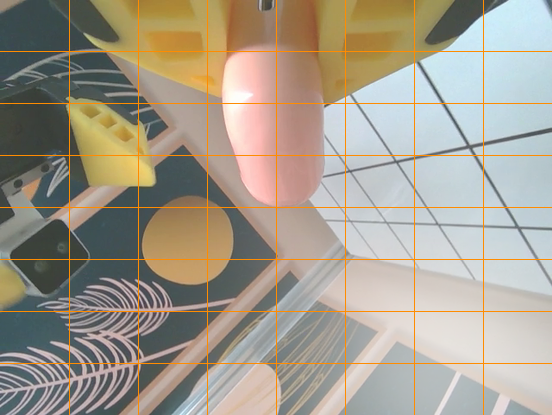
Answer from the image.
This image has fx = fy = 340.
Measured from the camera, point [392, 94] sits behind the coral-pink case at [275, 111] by 10.9 inches.
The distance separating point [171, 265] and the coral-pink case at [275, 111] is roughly 25.7 inches.
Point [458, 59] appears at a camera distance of 10.5 inches.
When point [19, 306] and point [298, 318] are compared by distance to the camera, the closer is point [19, 306].
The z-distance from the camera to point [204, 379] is 26.9 inches.
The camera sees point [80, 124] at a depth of 7.9 inches.
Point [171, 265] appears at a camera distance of 26.3 inches.
